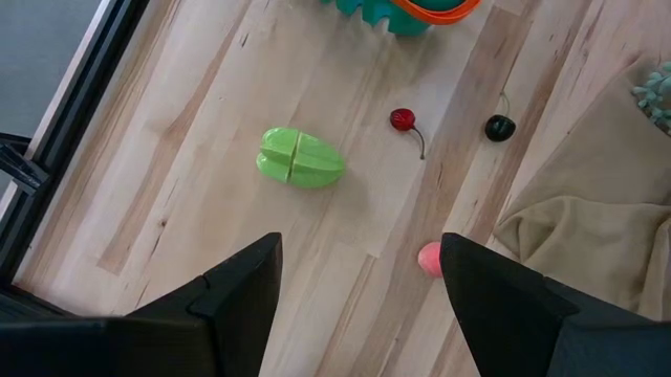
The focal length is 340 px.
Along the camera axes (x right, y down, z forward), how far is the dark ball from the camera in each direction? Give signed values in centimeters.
[14.9, -5.7, 31.2]
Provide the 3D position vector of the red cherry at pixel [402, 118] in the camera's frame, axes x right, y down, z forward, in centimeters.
[6.0, -6.8, 31.6]
